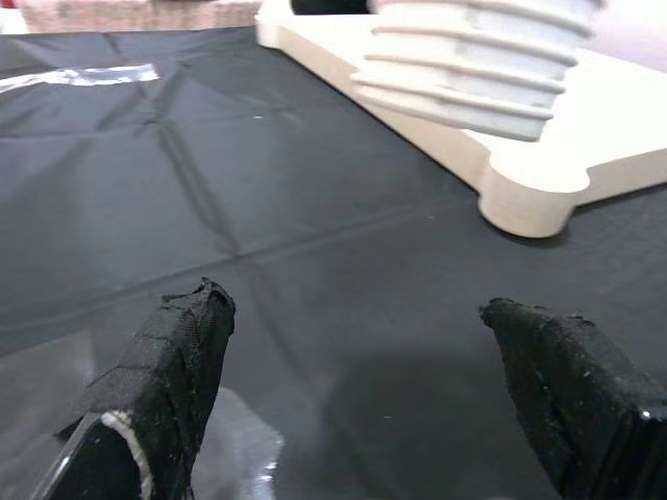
From where the picture was taken, the spot at pixel <534, 351> is about 3.3 inches away.
The distance from the camera to the spot at pixel <318, 352> is 6.9 inches.
From the spot at pixel <59, 217> to the spot at pixel <318, 352> it is 7.4 inches.
The spot at pixel <342, 383> is at a depth of 6.5 inches.
The depth of the spot at pixel <519, 411> is 3.4 inches.
In camera coordinates, the spot at pixel <478, 109> has a depth of 4.4 inches.
A straight line from the spot at pixel <534, 351> to the spot at pixel <478, 109> would be 2.4 inches long.
Between the spot at pixel <59, 217> and the spot at pixel <299, 111>, the nearer to the camera turns out to be the spot at pixel <59, 217>.
